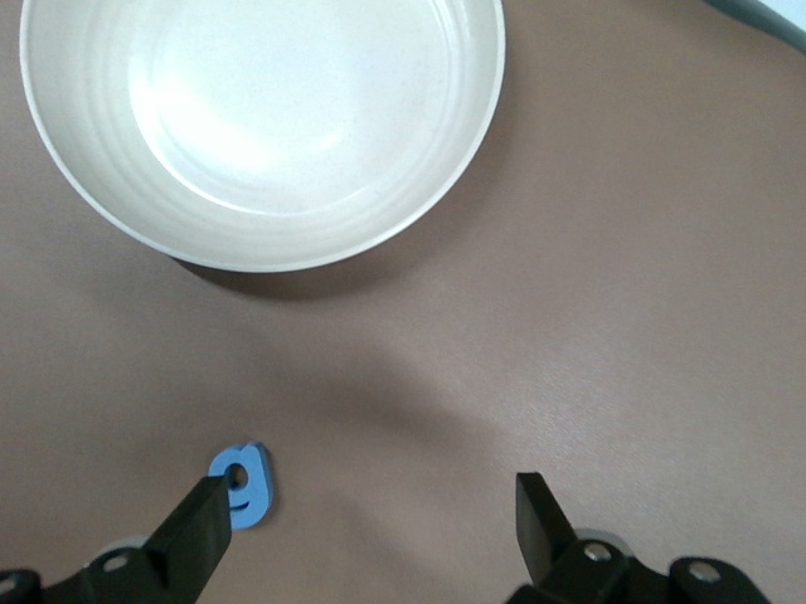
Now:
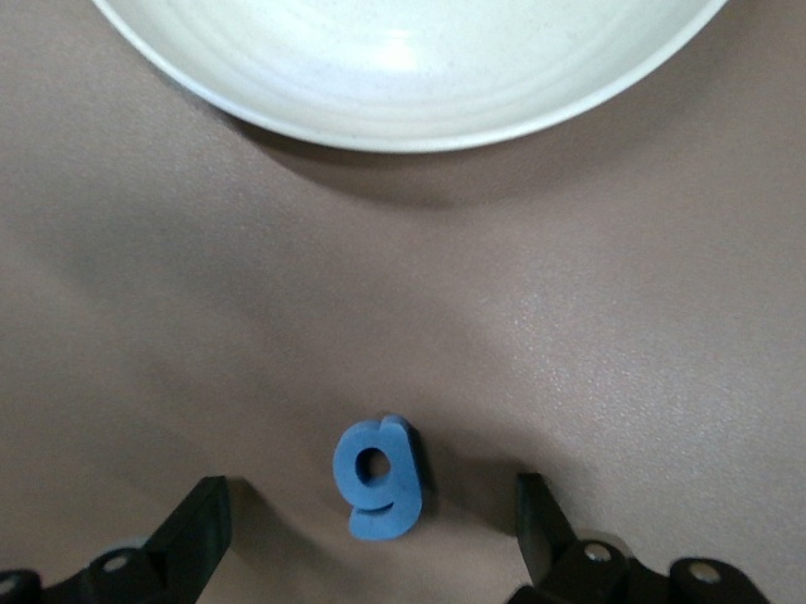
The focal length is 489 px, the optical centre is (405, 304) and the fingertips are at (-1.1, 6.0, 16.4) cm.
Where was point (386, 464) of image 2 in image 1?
[245, 475]
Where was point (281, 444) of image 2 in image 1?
[174, 460]
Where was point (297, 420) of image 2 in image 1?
[186, 442]
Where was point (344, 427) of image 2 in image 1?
[219, 448]
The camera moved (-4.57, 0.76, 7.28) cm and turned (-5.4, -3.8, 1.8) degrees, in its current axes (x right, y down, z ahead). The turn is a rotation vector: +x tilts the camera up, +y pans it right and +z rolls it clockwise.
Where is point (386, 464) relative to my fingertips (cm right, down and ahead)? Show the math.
In image 1: (245, 475)
Lens distortion: small
Corrected for the turn = (245, 475) rotated by (5.4, 3.8, -1.8) degrees = (289, 426)
Parallax in x = 289 − 386 = -97 px
Pixels from centre = 289 − 405 = -116 px
Depth = (focal length × move right − pixels from centre × move ahead) ÷ parallax = (489 × (-4.57) − (-116) × 7.28) ÷ (-97) = (-2234.73 − (-844.48)) ÷ (-97) = -1390.25 ÷ (-97) = 14.3 cm
Right of the camera = (x − centre x) × depth ÷ focal length = (386 − 405) × 14.3 ÷ 489 = -0.6 cm
Down from the camera = (y − centre y) × depth ÷ focal length = (464 − 304) × 14.3 ÷ 489 = 4.7 cm
Offset = (right, down, depth) − fingertips = (-0.6, 4.7, 14.3) − (-1.1, 6.0, 16.4) = (0.5, -1.3, -2.1) cm
Would the fingertips close on that exact spot? maybe
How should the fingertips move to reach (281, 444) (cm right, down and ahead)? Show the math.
In image 1: (174, 460)
Lens distortion: small
Corrected for the turn = (174, 460) rotated by (5.4, 3.8, -1.8) degrees = (222, 413)
Parallax in x = 222 − 281 = -59 px
Pixels from centre = 222 − 405 = -183 px
Depth = (focal length × move right − pixels from centre × move ahead) ÷ parallax = (489 × (-4.57) − (-183) × 7.28) ÷ (-59) = (-2234.73 − (-1332.24)) ÷ (-59) = -902.49 ÷ (-59) = 15.3 cm
Right of the camera = (x − centre x) × depth ÷ focal length = (281 − 405) × 15.3 ÷ 489 = -3.9 cm
Down from the camera = (y − centre y) × depth ÷ focal length = (444 − 304) × 15.3 ÷ 489 = 4.4 cm
Offset = (right, down, depth) − fingertips = (-3.9, 4.4, 15.3) − (-1.1, 6.0, 16.4) = (-2.8, -1.6, -1.1) cm
Would the fingertips close on that exact spot? maybe
